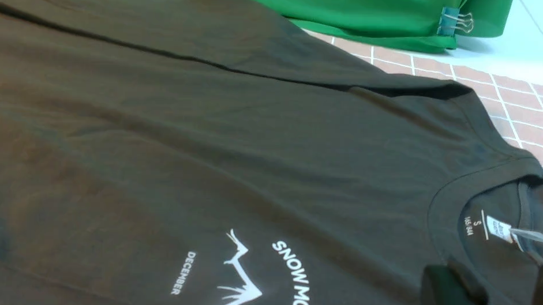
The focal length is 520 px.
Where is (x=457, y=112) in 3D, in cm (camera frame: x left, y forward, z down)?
(-18.6, 51.7, -4.1)

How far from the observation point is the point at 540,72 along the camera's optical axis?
68.2cm

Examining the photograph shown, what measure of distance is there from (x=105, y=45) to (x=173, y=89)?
0.101 m

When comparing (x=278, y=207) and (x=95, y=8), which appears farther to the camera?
(x=95, y=8)

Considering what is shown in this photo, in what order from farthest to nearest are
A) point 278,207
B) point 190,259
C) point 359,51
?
point 359,51 > point 278,207 > point 190,259

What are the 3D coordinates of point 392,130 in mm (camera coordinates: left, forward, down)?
(-113, 481, -20)

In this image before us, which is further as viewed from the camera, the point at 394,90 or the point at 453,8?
the point at 453,8

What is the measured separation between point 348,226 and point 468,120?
8.83 inches

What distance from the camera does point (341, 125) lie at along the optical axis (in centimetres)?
47.1

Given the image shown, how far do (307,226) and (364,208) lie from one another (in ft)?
0.174

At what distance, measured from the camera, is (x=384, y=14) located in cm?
66.3

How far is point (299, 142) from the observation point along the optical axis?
439 millimetres

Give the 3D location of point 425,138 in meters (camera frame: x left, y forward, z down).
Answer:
(-0.143, 0.479, -0.013)

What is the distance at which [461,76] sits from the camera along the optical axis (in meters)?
0.623

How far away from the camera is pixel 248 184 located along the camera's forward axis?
0.376 meters

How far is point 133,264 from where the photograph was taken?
0.301 metres

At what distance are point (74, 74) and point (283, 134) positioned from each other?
18.9cm

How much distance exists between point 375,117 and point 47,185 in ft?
0.950

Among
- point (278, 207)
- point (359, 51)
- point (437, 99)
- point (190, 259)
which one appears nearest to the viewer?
point (190, 259)

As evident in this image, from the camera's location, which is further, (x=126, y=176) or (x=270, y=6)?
(x=270, y=6)

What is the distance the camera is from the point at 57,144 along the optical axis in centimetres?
38.0

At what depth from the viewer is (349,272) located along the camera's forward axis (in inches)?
12.66

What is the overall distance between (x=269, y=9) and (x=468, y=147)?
286 mm
